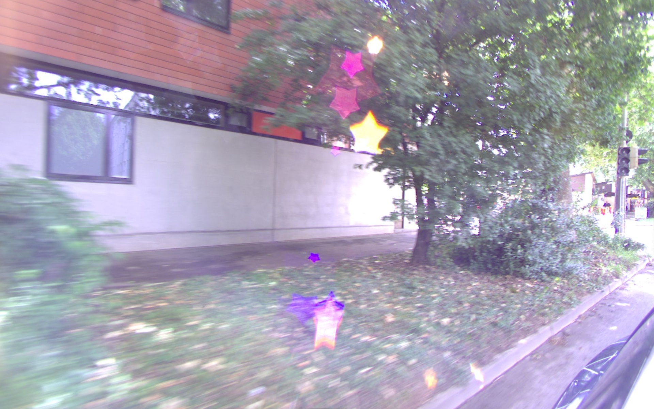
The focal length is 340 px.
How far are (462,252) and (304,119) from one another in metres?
4.35

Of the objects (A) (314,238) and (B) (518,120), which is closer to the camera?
(B) (518,120)

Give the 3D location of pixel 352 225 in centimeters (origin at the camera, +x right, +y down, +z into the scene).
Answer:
(107, 86, 1239)

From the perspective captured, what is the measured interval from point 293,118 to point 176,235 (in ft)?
17.2

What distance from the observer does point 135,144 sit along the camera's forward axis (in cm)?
780

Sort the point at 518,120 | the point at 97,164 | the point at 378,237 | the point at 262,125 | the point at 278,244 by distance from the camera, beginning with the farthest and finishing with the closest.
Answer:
the point at 378,237
the point at 278,244
the point at 97,164
the point at 262,125
the point at 518,120

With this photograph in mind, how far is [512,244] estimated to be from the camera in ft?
20.6

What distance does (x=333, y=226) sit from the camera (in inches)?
465

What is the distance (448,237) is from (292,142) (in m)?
5.84

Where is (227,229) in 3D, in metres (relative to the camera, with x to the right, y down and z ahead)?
(-2.63, 0.78, 9.29)

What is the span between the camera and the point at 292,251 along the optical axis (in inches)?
343

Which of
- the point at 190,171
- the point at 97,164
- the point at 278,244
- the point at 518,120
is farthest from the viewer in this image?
the point at 278,244

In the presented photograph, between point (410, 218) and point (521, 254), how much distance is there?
91.5 inches

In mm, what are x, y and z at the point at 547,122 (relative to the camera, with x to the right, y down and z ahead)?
(3199, -1067, 4818)

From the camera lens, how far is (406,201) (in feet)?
17.3

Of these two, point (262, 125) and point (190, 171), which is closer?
point (262, 125)

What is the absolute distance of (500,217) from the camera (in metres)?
6.82

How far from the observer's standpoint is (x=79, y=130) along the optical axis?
7.23 metres

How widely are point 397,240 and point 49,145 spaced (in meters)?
9.67

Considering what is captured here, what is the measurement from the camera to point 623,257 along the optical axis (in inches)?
293

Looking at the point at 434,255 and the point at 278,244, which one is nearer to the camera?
the point at 434,255

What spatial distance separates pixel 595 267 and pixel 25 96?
11440 mm

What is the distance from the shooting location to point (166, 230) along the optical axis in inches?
327
